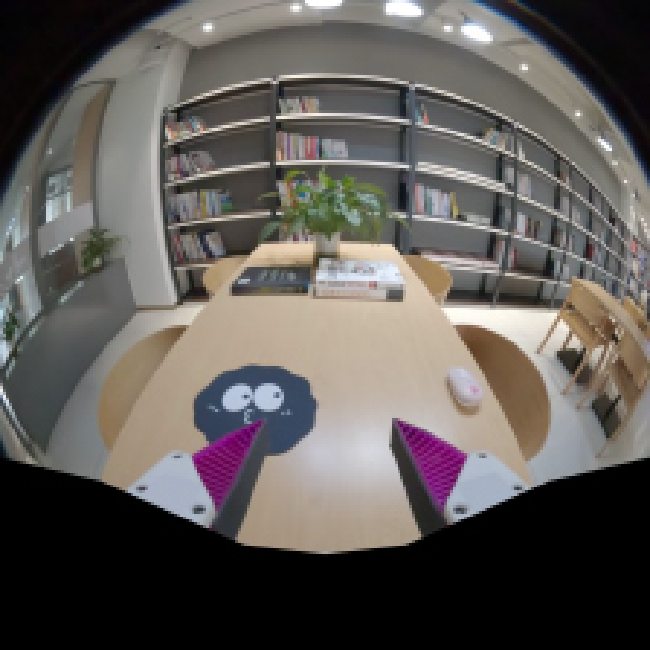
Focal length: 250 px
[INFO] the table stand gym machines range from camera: can't see any table stand gym machines
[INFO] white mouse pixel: (462,387)
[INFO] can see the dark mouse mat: true
